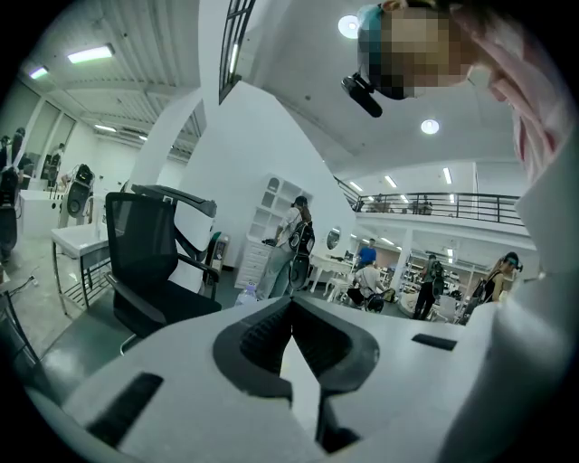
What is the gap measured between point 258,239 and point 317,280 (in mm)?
1469

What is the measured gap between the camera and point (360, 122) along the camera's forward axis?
162.66 inches

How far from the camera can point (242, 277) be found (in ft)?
6.067

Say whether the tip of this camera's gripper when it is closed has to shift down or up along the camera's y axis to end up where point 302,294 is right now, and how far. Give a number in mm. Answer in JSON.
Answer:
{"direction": "down", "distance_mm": 1164}

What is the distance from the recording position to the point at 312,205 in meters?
2.816

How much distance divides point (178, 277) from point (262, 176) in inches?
79.43

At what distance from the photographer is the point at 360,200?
6065mm

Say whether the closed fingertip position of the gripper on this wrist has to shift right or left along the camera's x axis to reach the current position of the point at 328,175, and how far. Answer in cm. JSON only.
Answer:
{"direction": "right", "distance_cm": 88.6}

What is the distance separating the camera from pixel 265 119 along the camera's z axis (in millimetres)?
2184

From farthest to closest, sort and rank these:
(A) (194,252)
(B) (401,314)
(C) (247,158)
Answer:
1. (B) (401,314)
2. (C) (247,158)
3. (A) (194,252)

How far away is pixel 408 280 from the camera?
359.1 cm

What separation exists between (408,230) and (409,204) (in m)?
1.297

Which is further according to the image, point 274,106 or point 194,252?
point 274,106

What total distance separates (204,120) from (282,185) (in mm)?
1767

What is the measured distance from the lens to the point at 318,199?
9.402 ft

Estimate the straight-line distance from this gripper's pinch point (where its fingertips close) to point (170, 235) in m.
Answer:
0.991

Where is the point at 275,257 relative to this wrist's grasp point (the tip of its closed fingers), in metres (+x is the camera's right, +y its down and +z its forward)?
(-0.194, 0.304, 1.647)

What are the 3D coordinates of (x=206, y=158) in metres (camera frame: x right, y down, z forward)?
(-1.368, -1.180, 1.898)

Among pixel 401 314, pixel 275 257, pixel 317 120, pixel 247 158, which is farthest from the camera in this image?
pixel 317 120

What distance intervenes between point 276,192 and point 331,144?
5.644m

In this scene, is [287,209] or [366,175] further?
[366,175]

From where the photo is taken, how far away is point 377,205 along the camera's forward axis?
17.773 feet

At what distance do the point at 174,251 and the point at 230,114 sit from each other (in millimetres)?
2550

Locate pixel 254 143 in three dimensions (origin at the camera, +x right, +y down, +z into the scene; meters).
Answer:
(-0.629, -1.561, 2.171)

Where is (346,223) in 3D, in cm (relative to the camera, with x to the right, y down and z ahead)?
(148.2, -16.2, 337.7)

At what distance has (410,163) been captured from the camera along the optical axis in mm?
4392

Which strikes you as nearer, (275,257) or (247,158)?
(275,257)
